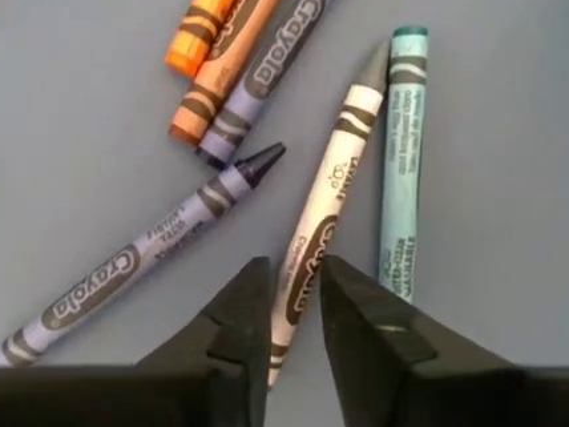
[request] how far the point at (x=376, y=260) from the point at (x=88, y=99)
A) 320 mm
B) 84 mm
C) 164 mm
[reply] B
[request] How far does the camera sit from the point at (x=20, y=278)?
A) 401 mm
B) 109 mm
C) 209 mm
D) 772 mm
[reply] B
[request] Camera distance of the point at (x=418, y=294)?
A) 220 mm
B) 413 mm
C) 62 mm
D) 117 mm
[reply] D
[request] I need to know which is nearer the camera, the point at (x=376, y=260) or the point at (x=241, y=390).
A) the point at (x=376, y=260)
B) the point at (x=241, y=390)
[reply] B
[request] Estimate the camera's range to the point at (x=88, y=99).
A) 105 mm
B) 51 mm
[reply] A
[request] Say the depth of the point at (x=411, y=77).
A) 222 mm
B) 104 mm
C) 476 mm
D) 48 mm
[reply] B
